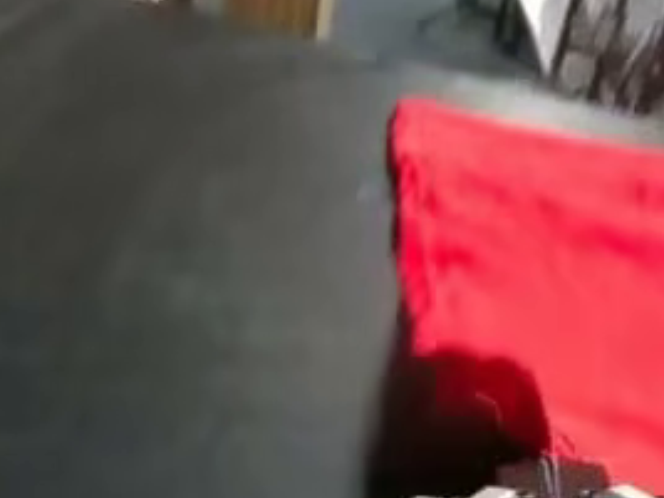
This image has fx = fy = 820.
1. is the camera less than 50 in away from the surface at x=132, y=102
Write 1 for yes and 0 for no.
1
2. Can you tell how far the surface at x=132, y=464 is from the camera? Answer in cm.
Approx. 28.3 cm
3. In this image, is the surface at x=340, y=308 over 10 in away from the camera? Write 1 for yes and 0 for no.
1
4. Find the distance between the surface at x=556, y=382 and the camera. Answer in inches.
Approx. 13.5 in
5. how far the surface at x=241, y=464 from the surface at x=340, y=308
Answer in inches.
Approx. 4.0 in
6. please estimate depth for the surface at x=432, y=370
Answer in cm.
Approx. 34.1 cm
